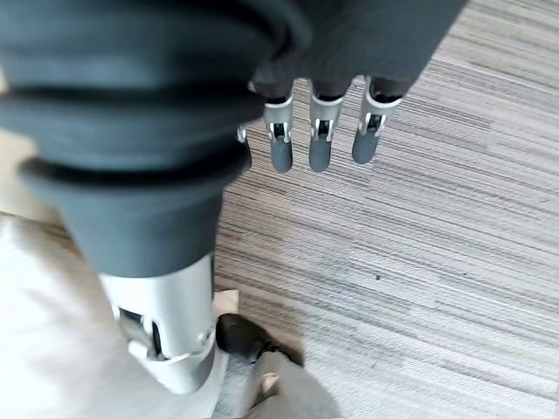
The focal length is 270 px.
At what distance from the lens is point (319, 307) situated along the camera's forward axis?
0.566 meters

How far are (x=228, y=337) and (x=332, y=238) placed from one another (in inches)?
11.47

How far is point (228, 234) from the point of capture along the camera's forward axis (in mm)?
601

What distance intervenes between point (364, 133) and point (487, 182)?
0.657 metres

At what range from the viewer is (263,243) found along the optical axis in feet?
1.954

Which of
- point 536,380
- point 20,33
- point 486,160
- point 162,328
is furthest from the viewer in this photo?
point 486,160

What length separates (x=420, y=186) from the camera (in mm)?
631

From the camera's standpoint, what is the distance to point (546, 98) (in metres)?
0.697

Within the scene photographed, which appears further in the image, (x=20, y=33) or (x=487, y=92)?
(x=487, y=92)

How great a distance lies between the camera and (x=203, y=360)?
0.088m

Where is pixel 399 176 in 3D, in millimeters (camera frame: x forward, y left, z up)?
(636, -309, 109)

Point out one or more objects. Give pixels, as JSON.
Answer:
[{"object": "white cushion", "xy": [52, 332]}]

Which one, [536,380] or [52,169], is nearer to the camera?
[52,169]

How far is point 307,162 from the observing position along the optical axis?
643mm

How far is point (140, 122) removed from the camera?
0.046 meters

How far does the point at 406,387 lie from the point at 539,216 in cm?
48.5

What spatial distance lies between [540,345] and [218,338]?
64.7 cm

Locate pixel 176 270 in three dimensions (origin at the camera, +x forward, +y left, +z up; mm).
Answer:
(64, 20, -11)
